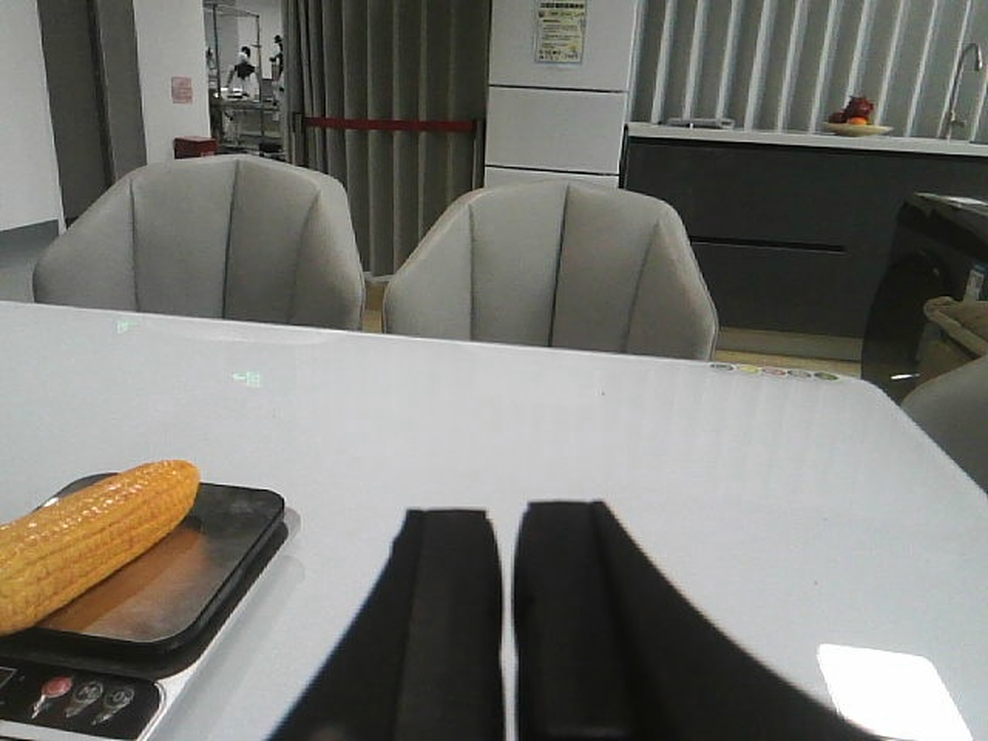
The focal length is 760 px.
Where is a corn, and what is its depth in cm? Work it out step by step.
Location: (73, 541)
Edges: (72, 495), (109, 573)
Apparent size = sqrt((109 - 72)**2 + (573 - 495)**2) = 86 px
True size ~ 4.3 cm
Distance from the camera = focal length * true size / apparent size = 760 * 4.3 / 86 = 38.0 cm
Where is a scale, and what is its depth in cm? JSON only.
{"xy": [101, 670], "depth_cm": 34.5}
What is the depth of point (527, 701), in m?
0.082
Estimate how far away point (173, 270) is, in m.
1.210
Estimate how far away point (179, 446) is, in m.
0.614
